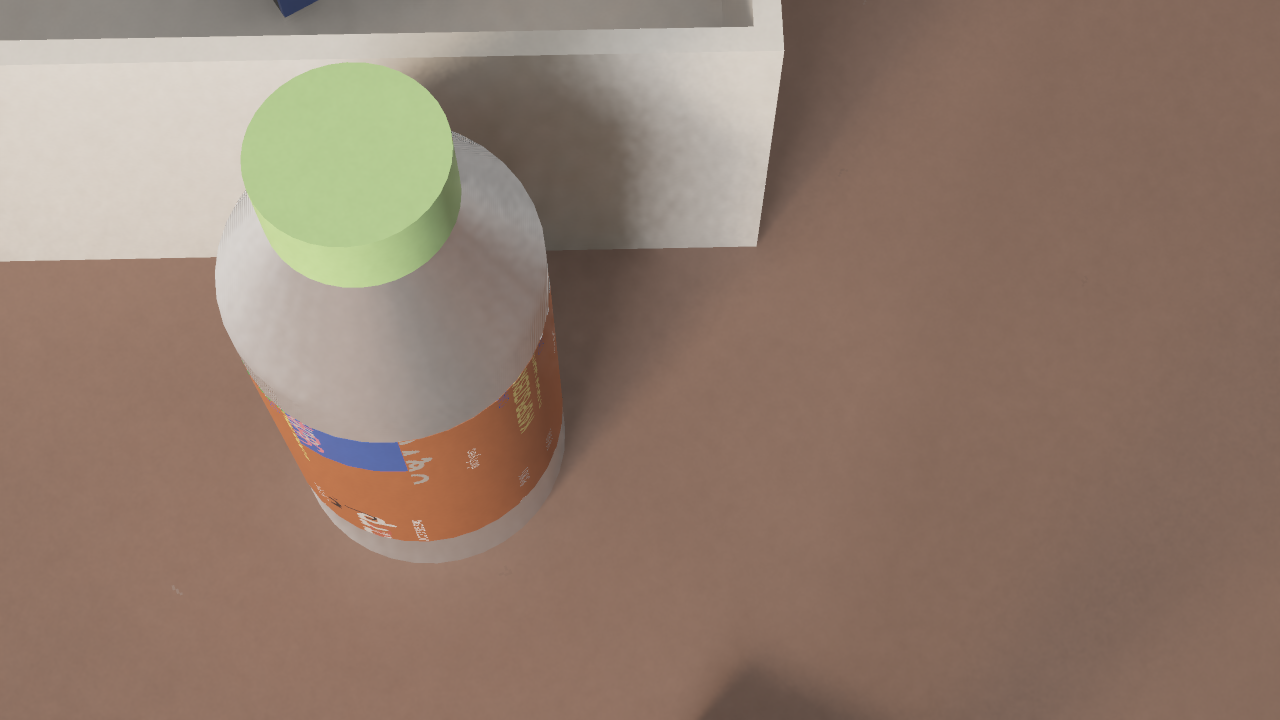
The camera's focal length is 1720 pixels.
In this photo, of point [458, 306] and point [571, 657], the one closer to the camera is point [458, 306].
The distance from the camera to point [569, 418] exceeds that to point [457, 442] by 0.068 metres.
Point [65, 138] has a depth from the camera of 0.320 metres.
